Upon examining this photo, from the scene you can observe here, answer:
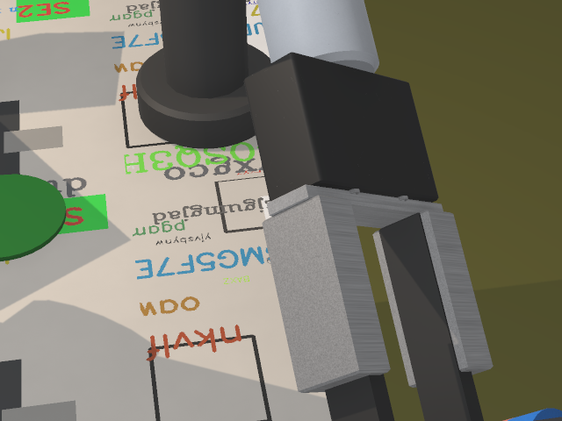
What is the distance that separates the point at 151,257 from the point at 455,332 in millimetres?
412

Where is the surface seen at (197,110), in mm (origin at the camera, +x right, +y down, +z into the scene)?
(-66, -78, 980)

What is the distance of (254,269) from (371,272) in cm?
90.1

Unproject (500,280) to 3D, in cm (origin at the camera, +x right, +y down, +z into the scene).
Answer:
(31.0, 9.9, 176.9)

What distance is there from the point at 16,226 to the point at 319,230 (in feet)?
1.596

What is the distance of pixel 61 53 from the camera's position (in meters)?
1.102

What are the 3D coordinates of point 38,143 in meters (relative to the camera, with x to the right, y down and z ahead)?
(-0.196, -0.054, 1.008)

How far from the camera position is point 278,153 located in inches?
20.23

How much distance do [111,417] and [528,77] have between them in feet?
4.862

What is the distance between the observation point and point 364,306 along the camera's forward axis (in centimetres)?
48.7

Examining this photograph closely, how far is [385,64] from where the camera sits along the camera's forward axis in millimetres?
2167

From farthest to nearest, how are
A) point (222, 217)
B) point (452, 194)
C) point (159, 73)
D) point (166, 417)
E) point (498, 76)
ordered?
1. point (498, 76)
2. point (452, 194)
3. point (159, 73)
4. point (222, 217)
5. point (166, 417)

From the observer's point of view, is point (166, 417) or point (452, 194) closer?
point (166, 417)

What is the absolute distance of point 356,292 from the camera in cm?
48.7

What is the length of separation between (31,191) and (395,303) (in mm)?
474

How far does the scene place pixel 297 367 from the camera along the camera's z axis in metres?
0.491

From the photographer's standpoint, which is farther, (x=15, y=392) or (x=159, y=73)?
(x=159, y=73)

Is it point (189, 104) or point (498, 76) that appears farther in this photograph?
point (498, 76)

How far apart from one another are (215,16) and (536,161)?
44.04 inches

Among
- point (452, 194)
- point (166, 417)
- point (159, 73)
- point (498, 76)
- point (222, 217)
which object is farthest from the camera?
point (498, 76)

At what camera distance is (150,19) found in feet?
3.747

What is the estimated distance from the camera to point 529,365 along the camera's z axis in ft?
5.413

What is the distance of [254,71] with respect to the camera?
3.344 feet
